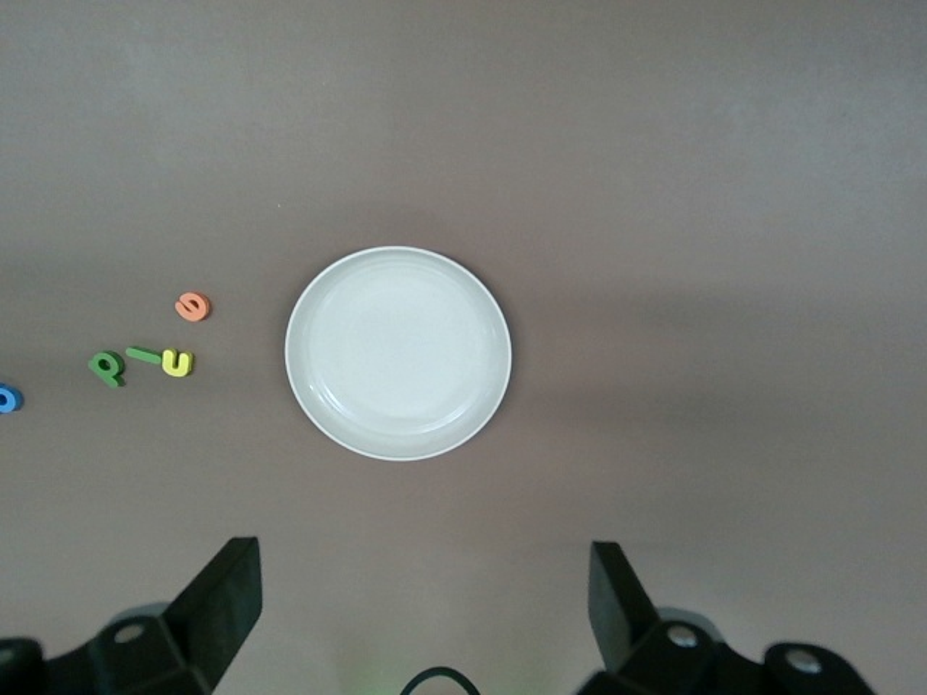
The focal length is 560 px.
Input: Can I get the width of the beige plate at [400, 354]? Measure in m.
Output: roughly 0.201 m
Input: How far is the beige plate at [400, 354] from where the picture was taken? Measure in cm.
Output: It's about 51.7 cm away.
